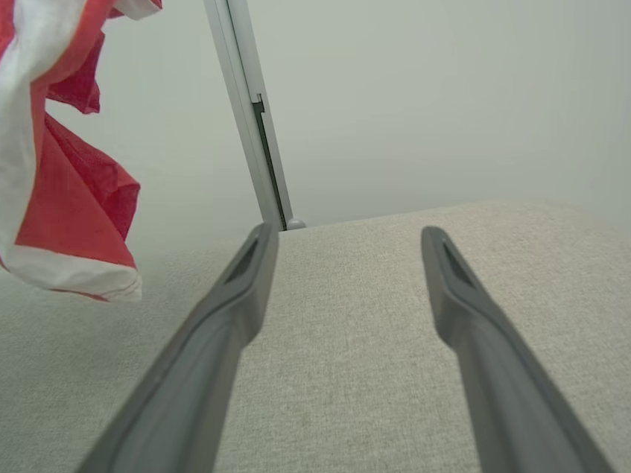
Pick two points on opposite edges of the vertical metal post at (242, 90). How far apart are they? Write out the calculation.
Physical size ~ 6.6 cm
Endpoints: (228, 94), (264, 85)
Size in the image = sqrt((264 - 228)**2 + (94 - 85)**2) = 37 px
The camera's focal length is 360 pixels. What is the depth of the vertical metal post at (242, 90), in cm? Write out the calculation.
Depth = focal length * physical size / size in the image = 360 * 6.6 / 37 = 64.2 cm
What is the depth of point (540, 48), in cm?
62.7
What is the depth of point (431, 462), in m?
0.189
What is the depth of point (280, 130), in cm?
67.3
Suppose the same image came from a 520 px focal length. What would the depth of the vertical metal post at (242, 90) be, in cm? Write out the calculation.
Depth = focal length * physical size / size in the image = 520 * 6.6 / 37 = 92.8 cm
